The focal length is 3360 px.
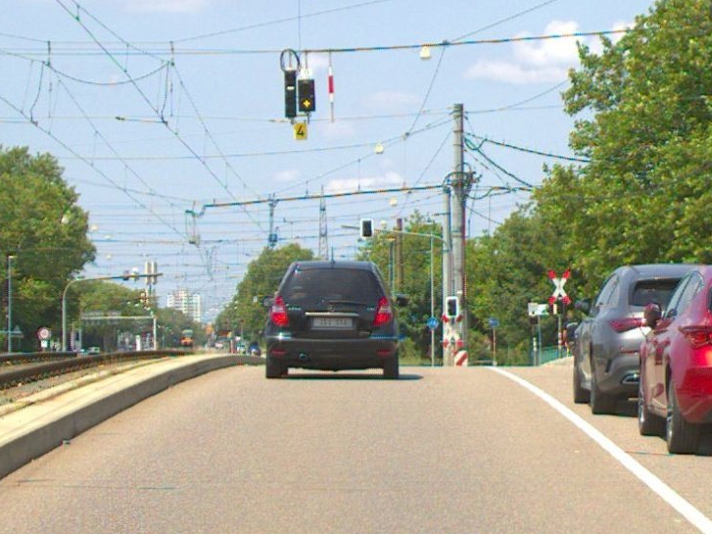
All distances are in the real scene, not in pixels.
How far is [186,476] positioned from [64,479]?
87cm

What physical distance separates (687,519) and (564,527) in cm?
88

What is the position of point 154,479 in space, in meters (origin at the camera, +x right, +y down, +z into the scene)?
(-1.33, 1.39, 22.05)

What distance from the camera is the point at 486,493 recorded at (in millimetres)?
21194

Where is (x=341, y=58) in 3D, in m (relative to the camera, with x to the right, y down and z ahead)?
(-0.34, -4.76, 76.93)

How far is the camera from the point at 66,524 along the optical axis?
18.4m

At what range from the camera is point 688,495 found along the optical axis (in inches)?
832

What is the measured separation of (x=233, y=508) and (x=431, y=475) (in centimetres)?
333

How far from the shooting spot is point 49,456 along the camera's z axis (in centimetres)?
2344

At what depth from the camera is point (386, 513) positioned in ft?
63.7

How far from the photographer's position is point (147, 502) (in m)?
20.1

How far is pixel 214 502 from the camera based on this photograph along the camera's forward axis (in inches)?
791

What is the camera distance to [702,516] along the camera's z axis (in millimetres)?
19440

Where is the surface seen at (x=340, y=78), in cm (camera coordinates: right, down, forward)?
(-37, -427, 7683)

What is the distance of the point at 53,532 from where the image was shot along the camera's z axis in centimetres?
1785

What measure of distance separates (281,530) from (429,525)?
0.99m
